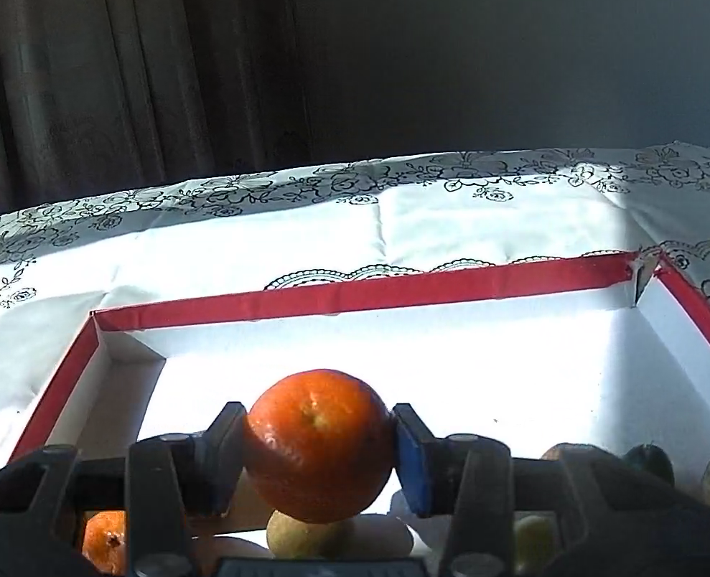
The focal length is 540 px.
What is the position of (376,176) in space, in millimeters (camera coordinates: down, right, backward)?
(-109, 21, -514)

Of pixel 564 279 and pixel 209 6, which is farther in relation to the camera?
pixel 209 6

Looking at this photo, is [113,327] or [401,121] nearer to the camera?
[113,327]

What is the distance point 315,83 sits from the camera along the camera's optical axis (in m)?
1.197

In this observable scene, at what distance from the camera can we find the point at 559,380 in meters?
0.246

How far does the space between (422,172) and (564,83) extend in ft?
2.545

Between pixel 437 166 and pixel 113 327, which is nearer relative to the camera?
pixel 113 327

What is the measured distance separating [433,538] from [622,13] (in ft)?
3.949

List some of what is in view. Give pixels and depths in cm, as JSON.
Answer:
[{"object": "orange", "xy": [319, 441], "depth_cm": 12.5}, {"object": "patterned brownish curtain", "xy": [62, 8], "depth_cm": 59.8}, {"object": "red tray", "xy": [349, 291], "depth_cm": 27.6}]

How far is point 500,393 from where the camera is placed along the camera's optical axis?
243 mm

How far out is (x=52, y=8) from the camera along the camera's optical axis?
578mm

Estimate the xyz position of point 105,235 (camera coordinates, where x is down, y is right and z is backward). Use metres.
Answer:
(-0.047, -0.220, -0.437)

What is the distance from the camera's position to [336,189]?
488 millimetres

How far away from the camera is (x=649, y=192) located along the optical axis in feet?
1.444

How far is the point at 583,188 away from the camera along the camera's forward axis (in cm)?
45.3

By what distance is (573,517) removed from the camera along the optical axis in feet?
0.244

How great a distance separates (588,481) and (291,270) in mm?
301

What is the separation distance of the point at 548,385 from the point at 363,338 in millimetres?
98
